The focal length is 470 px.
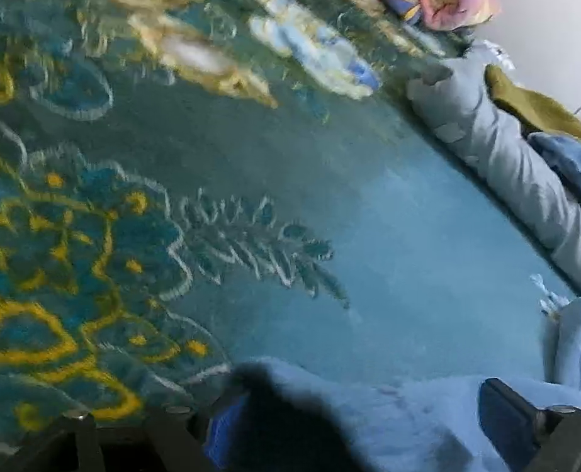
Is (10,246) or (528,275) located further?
(528,275)

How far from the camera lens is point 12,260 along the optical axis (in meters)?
0.15

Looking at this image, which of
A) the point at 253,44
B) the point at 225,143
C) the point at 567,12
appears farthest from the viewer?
the point at 567,12

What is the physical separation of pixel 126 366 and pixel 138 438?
7.0 cm

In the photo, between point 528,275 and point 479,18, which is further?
point 479,18

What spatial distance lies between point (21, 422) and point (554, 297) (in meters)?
0.51

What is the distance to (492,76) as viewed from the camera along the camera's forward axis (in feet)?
2.33

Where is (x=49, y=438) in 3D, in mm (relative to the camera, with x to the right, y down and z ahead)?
(-53, 41, 84)

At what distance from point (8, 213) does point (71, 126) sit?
69 millimetres

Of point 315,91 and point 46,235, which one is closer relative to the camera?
point 46,235

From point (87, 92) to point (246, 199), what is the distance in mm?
113

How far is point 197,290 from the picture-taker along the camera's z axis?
0.651 ft

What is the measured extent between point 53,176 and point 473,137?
0.45m

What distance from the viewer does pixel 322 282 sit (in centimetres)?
25.2

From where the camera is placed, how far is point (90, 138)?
21.9 centimetres

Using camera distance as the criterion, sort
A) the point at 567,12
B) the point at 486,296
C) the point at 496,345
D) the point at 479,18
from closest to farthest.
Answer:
the point at 496,345 → the point at 486,296 → the point at 479,18 → the point at 567,12

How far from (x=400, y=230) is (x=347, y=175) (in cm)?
5.8

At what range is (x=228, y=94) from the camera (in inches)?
13.08

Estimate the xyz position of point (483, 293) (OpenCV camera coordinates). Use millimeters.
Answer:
(159, 47, 364)

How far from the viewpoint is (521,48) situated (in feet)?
5.15

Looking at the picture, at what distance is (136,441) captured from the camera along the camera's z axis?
0.09 meters

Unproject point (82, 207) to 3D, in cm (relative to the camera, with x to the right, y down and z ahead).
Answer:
(-9.1, -1.3, 19.0)

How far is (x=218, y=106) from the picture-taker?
312 millimetres
